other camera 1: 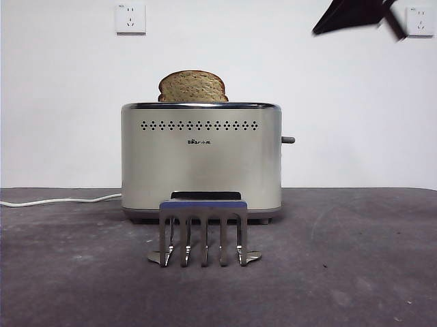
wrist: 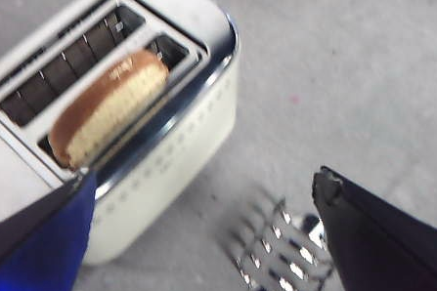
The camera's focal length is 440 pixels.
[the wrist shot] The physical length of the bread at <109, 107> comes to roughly 0.109 meters.
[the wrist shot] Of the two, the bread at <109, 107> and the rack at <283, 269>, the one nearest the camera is the bread.
